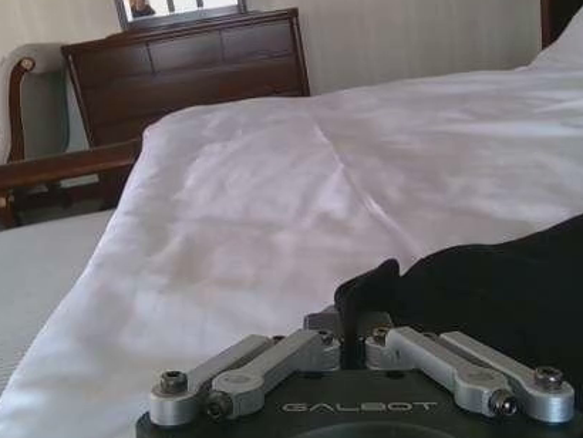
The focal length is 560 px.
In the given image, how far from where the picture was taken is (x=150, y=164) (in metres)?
0.98

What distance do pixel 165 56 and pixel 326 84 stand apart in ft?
3.38

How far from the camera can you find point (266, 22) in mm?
2750

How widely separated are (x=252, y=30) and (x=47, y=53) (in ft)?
3.14

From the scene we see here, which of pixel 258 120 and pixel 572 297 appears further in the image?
pixel 258 120

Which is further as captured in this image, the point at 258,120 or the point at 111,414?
the point at 258,120

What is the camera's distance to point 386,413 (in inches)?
5.06

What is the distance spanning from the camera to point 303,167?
2.301 feet

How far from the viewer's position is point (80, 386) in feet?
1.12

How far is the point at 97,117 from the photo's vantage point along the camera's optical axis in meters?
2.79

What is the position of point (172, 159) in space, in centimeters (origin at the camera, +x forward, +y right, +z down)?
(95.5, -20.0, -10.1)

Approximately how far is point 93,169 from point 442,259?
1183mm

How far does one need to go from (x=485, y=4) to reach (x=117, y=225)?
3.25 metres

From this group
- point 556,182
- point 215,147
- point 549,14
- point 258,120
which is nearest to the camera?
point 556,182

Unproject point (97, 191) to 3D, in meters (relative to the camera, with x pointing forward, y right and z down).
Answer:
(3.329, -1.137, -0.165)

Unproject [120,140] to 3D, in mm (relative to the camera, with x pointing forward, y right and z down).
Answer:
(2839, -860, -399)

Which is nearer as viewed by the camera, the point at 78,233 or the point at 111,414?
the point at 111,414

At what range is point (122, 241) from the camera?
591mm

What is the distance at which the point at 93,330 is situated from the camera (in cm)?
40.3

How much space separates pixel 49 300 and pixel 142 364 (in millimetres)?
633

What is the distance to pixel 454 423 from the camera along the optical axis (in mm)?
125

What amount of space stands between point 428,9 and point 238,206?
3051 millimetres

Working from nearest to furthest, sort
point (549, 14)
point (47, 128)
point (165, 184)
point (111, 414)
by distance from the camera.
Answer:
1. point (111, 414)
2. point (165, 184)
3. point (47, 128)
4. point (549, 14)
